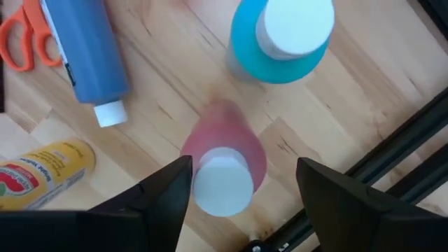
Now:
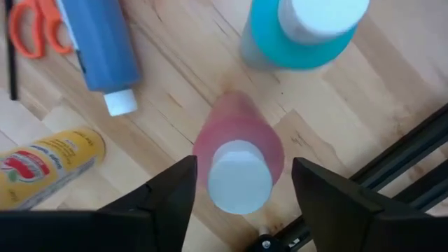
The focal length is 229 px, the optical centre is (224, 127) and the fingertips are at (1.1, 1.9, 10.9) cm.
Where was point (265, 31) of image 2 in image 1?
[245, 47]
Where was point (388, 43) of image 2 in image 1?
[363, 52]
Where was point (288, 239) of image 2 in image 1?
[277, 243]
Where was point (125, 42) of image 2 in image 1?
[114, 55]
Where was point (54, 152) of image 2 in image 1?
[44, 164]
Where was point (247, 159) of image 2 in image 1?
[231, 165]
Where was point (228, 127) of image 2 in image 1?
[215, 134]
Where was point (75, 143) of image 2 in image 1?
[65, 154]
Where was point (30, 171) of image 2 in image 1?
[19, 184]
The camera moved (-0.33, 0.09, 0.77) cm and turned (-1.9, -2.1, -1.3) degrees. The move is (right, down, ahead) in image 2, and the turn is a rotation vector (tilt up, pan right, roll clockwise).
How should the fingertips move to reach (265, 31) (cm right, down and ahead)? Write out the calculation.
In image 1: (245, 47)
Lens distortion: small
With the camera's turn undone = (245, 47) rotated by (1.9, 2.1, 1.3) degrees = (256, 39)
Shift in x = 256 - 265 = -9 px, too small to triangulate
Depth by eye ≈ 10.2 cm
Right of the camera = (x - centre x) × depth / focal length = (265 - 224) × 10.2 / 229 = 1.8 cm
Down from the camera = (y - centre y) × depth / focal length = (31 - 127) × 10.2 / 229 = -4.3 cm
Offset = (right, down, depth) - fingertips = (1.8, -4.3, 10.2) - (1.1, 1.9, 10.9) = (0.7, -6.2, -0.7) cm
Between the fingers? no
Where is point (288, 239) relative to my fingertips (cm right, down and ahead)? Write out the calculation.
In image 1: (277, 243)
Lens distortion: small
With the camera's turn undone = (277, 243) rotated by (1.9, 2.1, 1.3) degrees = (282, 236)
Shift in x = 282 - 288 = -6 px, too small to triangulate
Depth by eye ≈ 27.2 cm
Right of the camera = (x - centre x) × depth / focal length = (288 - 224) × 27.2 / 229 = 7.6 cm
Down from the camera = (y - centre y) × depth / focal length = (239 - 127) × 27.2 / 229 = 13.3 cm
Offset = (right, down, depth) - fingertips = (7.6, 13.3, 27.2) - (1.1, 1.9, 10.9) = (6.5, 11.4, 16.3) cm
Between the fingers? no
